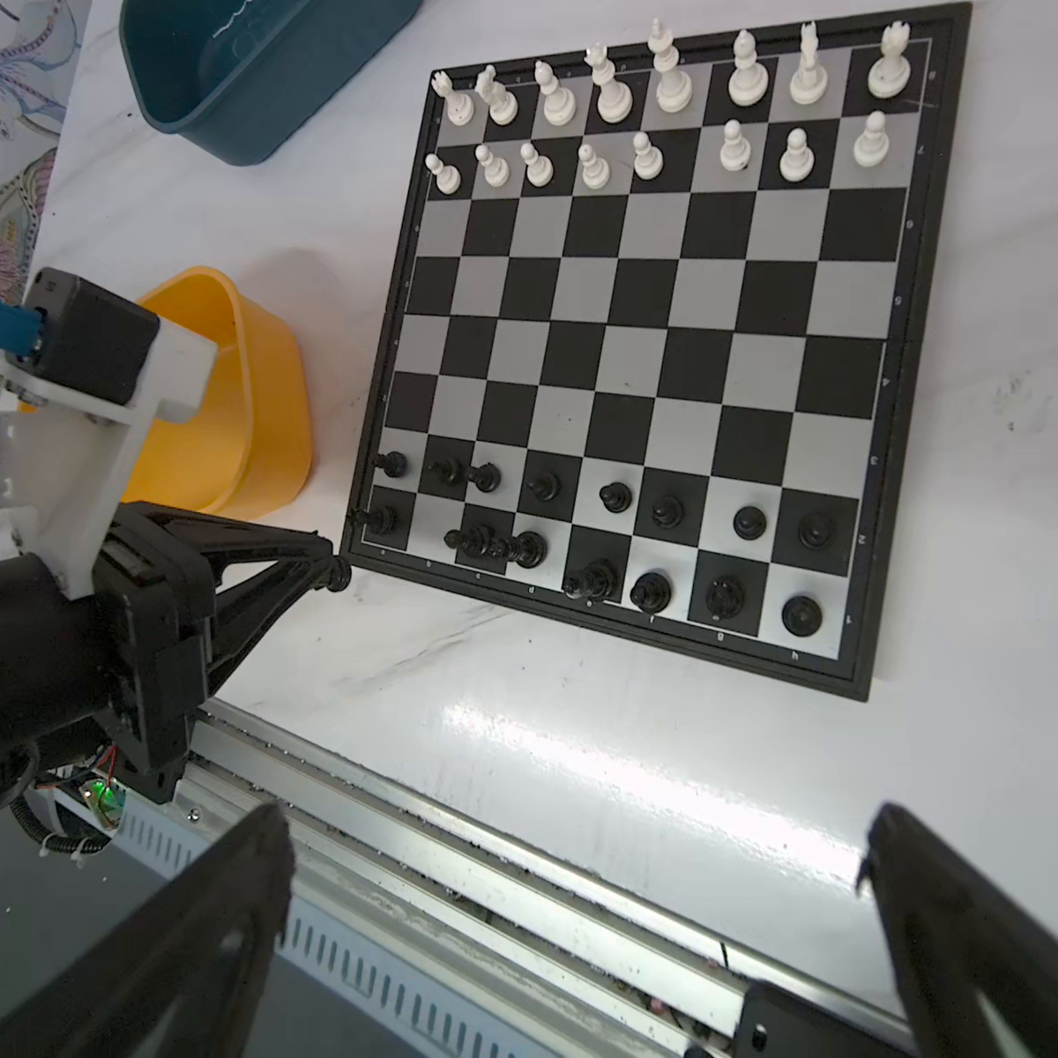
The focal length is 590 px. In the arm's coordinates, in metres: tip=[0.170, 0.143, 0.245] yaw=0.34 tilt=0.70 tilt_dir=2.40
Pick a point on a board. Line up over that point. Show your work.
Board: at (651, 367)
Spot straight below the gripper: (729, 669)
Gap right in the image ≈ -0.036 m
Gap up in the image ≈ 0.150 m
Image right, in the arm's axes = (cos(yaw), sin(yaw)) = (cos(0.34), sin(0.34)) = (0.943, 0.333)
Image up, in the arm's axes = (-sin(yaw), cos(yaw)) = (-0.333, 0.943)
Move = gap right · image right + gap up · image up = -0.036 · (0.943, 0.333) + 0.150 · (-0.333, 0.943) = (-0.084, 0.129) m
Target = tip + move = (0.170, 0.143) + (-0.084, 0.129) = (0.086, 0.272) m
Length of the move = √((-0.084)² + 0.129²) = 0.154 m
Lined up before moving (within 0.02 m)? 0.154 ≥ 0.02, so no
